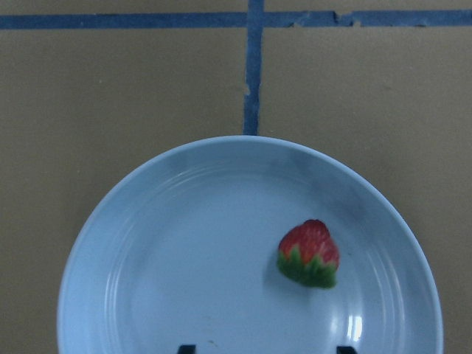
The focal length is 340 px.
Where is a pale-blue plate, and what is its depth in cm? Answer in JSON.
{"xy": [147, 279], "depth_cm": 20.4}
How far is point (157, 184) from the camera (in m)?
0.194
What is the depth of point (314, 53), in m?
0.204
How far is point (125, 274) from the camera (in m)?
0.203
